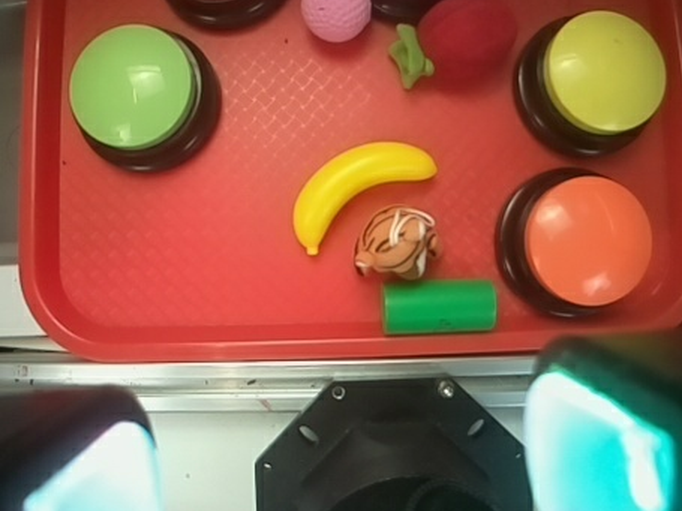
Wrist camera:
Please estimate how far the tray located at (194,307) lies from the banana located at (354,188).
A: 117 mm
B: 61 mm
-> A
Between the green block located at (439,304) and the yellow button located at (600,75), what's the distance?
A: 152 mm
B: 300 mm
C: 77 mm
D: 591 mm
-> A
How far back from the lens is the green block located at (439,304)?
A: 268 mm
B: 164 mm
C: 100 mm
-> A
